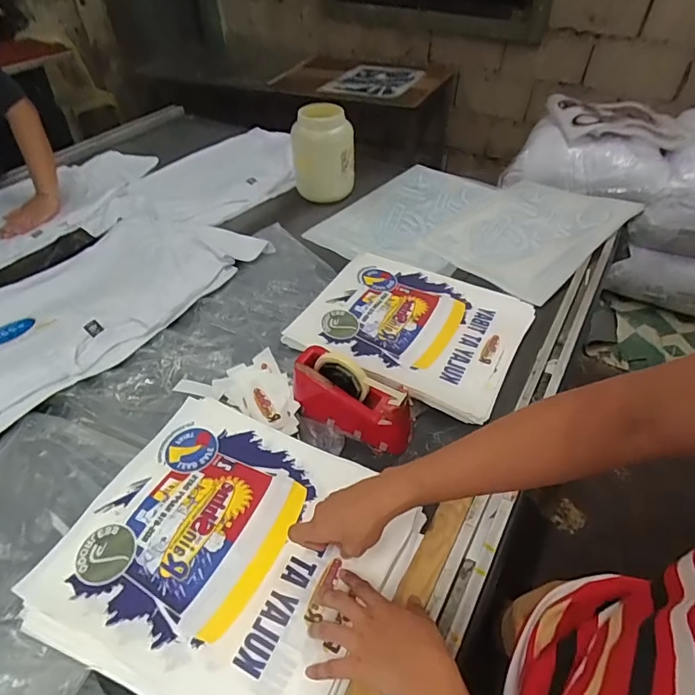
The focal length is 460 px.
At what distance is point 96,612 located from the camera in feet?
1.773

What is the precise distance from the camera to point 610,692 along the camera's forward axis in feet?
1.198

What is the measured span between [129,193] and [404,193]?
828 mm

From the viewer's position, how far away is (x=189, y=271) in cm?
105.0

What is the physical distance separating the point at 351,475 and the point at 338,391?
5.12 inches

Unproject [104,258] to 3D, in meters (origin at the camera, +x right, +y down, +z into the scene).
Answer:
(-0.593, -0.217, 1.119)

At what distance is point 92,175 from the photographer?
4.977 ft

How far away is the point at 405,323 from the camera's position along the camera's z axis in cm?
90.3

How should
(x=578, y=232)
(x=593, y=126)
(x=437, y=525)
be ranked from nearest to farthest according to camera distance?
(x=437, y=525) → (x=578, y=232) → (x=593, y=126)

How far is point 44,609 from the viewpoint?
1.769 ft

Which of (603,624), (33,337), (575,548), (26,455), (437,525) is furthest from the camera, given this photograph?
(575,548)

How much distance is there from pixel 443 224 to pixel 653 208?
94.3cm

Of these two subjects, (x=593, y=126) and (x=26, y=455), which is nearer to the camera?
(x=26, y=455)

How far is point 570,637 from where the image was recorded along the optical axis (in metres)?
0.478

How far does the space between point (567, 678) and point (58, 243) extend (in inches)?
53.58

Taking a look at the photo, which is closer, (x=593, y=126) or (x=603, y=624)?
(x=603, y=624)

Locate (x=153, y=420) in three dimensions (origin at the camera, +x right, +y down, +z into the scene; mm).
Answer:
(-322, 121, 762)

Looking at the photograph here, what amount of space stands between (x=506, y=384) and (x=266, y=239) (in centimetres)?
67.8

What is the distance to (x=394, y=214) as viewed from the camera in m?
1.246

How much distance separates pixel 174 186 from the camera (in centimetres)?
133.7

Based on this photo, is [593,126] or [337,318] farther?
[593,126]

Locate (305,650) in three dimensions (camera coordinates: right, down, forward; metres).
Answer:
(-0.047, 0.336, 0.509)

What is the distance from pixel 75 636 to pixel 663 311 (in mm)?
2240
